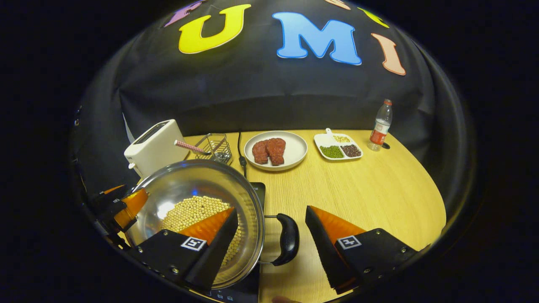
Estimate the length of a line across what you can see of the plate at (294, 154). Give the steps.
Actual size ≈ 20.4 cm
Opposite edges: (244, 151), (307, 151)
Size in the image = 307 - 244 = 63 px
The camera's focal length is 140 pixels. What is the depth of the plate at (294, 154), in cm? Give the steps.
Depth = focal length * actual size / size in the image = 140 * 20.4 / 63 = 45.3 cm
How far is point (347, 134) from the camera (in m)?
0.52
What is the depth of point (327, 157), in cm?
39.4
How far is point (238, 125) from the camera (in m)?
0.56
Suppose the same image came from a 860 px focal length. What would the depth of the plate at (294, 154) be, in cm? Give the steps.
Depth = focal length * actual size / size in the image = 860 * 20.4 / 63 = 278.5 cm
